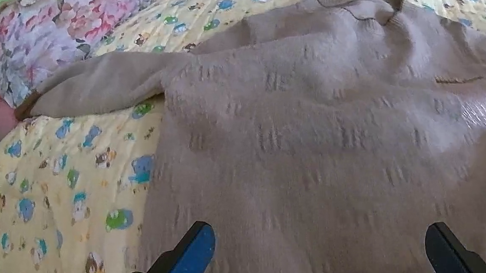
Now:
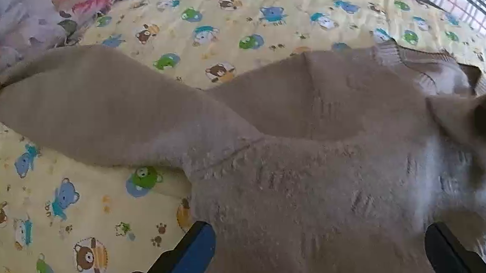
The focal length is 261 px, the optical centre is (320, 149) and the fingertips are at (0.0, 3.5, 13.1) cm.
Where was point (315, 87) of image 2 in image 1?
[251, 35]
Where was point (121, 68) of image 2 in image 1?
[127, 58]
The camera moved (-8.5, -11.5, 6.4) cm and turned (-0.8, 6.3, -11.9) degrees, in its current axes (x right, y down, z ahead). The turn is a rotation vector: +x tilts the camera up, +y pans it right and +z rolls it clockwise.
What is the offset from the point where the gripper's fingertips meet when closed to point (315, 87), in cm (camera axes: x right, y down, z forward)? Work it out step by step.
In image 1: (251, 35)
Lens distortion: too large to triangulate
Depth by eye ~ 22.9 cm
Right of the camera ~ -0.4 cm
Down from the camera ~ -5.6 cm
Offset = (right, down, depth) - fingertips = (-0.4, -5.6, 22.9) - (0.0, 3.5, 13.1) = (-0.4, -9.1, 9.8) cm
Is that point where the fingertips would close? no
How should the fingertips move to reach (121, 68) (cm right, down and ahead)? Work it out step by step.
In image 1: (127, 58)
Lens distortion: too large to triangulate
Depth by eye ~ 18.3 cm
Right of the camera ~ -18.7 cm
Down from the camera ~ -7.6 cm
Offset = (right, down, depth) - fingertips = (-18.7, -7.6, 18.3) - (0.0, 3.5, 13.1) = (-18.7, -11.1, 5.2) cm
Is that point where the fingertips would close? no
